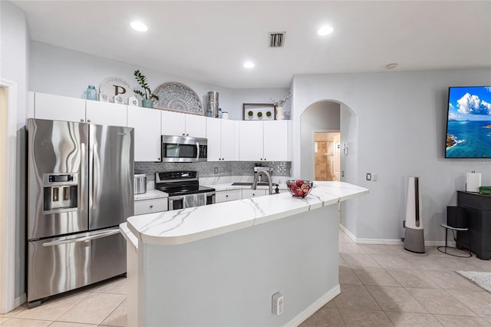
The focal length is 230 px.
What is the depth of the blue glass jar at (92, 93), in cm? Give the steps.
Edges: (91, 84), (91, 100)
Real size: about 19.6 cm
Size in pixels = 100 - 84 = 16 px
Depth = focal length * real size / size in pixels = 230 * 19.6 / 16 = 281.8 cm
